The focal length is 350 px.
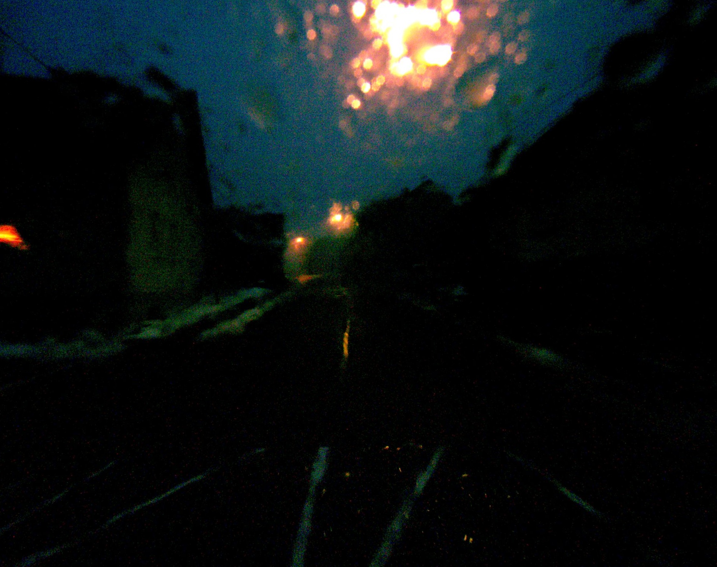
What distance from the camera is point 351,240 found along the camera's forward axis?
51.2 metres

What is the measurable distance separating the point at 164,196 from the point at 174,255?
259 centimetres

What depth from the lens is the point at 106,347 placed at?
24.2ft

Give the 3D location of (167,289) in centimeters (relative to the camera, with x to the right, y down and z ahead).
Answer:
(-680, 22, 1176)

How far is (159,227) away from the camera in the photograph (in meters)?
11.0

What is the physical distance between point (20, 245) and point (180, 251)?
5953 millimetres

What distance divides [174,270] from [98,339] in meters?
5.38

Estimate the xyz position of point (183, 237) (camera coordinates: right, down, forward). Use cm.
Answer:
(-739, -192, 1391)

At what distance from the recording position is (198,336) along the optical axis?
350 inches

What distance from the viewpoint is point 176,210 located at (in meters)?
12.9

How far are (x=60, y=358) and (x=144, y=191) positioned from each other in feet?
17.6

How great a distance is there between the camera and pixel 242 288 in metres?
20.2

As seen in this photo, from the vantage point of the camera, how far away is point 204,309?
13551mm

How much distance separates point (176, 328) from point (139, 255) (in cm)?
229

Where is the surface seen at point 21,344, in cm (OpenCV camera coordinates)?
(-774, 141, 735)

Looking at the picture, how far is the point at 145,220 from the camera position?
9.61 metres

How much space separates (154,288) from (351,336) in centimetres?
663

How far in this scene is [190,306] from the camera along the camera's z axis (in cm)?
1437
